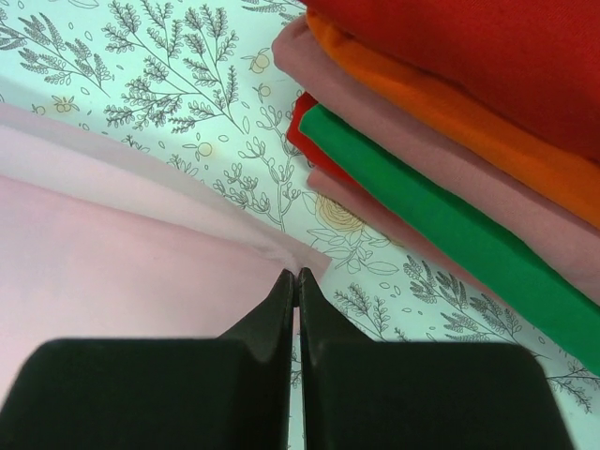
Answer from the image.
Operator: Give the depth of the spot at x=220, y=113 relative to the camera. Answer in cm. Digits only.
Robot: 24
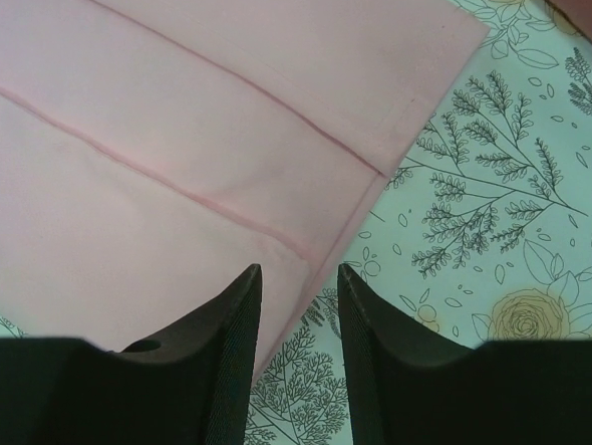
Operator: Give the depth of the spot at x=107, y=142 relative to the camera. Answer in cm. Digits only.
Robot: 21
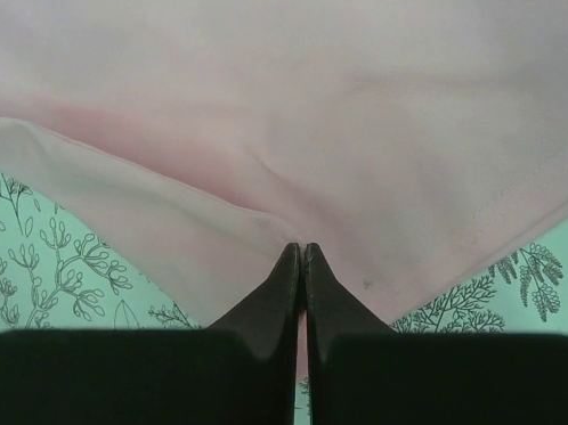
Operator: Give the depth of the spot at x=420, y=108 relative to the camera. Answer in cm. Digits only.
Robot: 18
